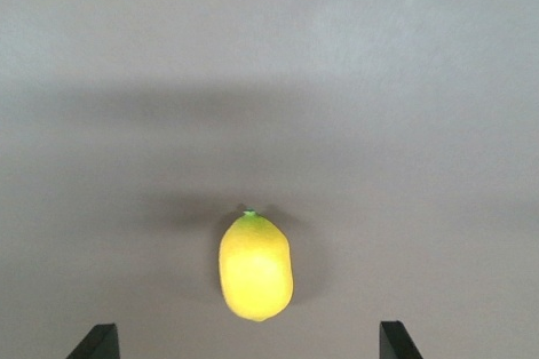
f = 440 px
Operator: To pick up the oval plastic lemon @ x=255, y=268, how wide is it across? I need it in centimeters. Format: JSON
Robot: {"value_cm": 5.6}
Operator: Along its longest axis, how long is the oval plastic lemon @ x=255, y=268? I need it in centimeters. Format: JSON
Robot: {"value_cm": 9.2}
